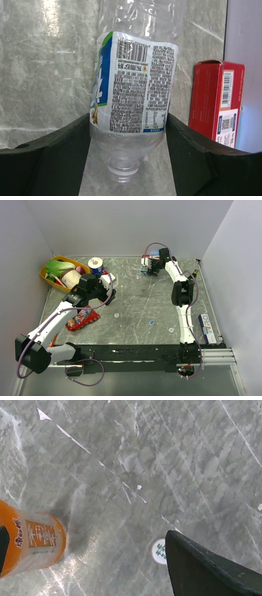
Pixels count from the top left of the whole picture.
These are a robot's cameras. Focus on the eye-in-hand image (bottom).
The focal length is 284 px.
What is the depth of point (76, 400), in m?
0.377
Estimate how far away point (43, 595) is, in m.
0.347
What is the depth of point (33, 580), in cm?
35.1
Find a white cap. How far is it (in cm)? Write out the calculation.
Position in the image: (158, 551)
Opposite edges: (157, 539), (159, 563)
Span in pixels = √((159 - 157)² + (563 - 539)²) = 24 px
True span ≈ 2.7 cm
Depth = focal length × true span / span in pixels = 284 × 2.7 / 24 = 32.0 cm
